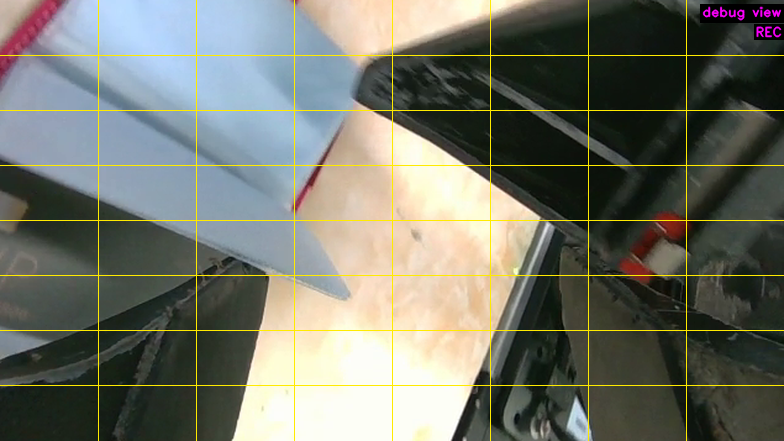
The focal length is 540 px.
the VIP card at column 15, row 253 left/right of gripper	left
